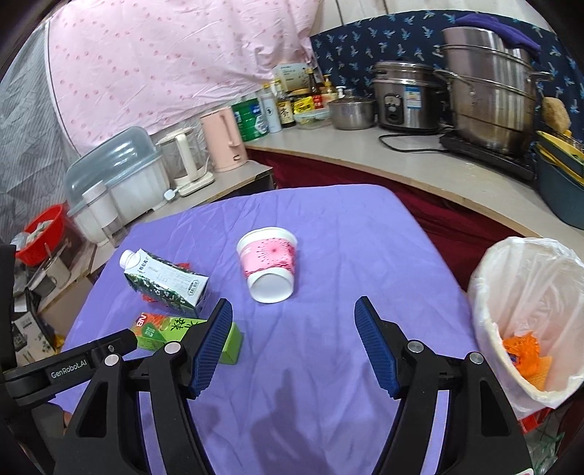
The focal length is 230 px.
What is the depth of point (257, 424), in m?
0.16
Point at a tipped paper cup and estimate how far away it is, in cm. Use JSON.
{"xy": [268, 265], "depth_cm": 25.8}
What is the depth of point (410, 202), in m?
0.43
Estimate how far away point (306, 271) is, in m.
0.29
